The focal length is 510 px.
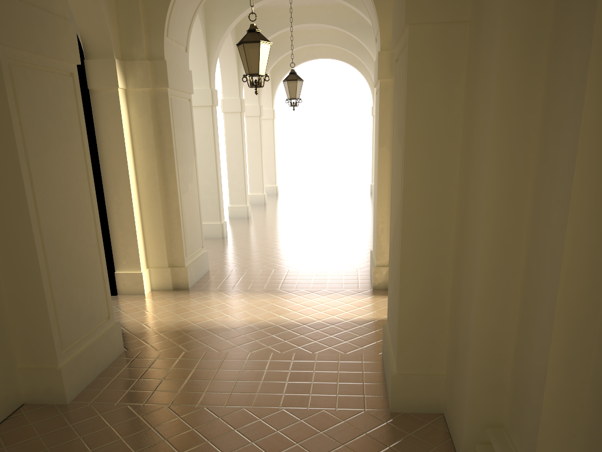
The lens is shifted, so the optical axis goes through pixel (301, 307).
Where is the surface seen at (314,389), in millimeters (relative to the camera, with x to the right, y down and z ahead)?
(157, 919, 5844)

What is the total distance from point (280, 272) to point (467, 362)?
7.03 m

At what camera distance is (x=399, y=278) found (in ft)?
16.2

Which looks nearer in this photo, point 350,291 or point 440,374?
point 440,374

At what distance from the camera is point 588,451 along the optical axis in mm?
3196

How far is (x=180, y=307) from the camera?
8.82 meters

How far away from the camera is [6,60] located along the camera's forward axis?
4692 millimetres

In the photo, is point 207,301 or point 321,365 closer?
point 321,365

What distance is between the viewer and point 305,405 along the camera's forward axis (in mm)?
5501

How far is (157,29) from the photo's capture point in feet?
28.0

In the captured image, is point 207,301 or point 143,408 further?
point 207,301

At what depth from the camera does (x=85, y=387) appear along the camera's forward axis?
603cm

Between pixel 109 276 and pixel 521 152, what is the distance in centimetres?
779

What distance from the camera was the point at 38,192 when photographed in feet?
17.0

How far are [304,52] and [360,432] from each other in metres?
22.7

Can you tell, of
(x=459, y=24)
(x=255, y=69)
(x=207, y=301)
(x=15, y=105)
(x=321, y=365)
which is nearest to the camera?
(x=459, y=24)

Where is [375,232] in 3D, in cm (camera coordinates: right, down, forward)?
(138, -140, 951)

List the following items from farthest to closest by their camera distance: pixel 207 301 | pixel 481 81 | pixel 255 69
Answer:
pixel 207 301
pixel 255 69
pixel 481 81

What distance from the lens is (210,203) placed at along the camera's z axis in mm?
14620

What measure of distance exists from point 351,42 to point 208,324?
16247 millimetres

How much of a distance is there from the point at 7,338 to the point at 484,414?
187 inches

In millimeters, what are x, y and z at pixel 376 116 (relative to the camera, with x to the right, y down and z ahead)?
(1394, -3527, 9498)

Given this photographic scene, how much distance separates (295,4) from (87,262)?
1335 centimetres
